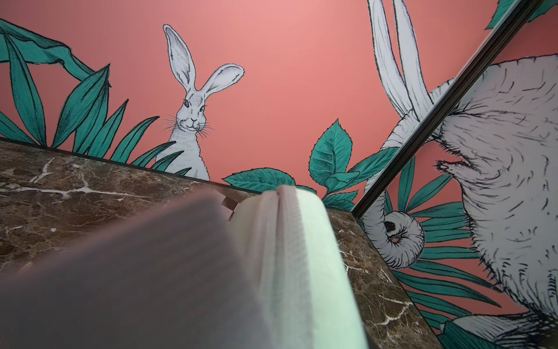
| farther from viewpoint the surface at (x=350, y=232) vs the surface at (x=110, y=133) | surface at (x=350, y=232) |
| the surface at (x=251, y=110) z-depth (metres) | 0.488 |
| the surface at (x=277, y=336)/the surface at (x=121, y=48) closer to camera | surface at (x=277, y=336) |
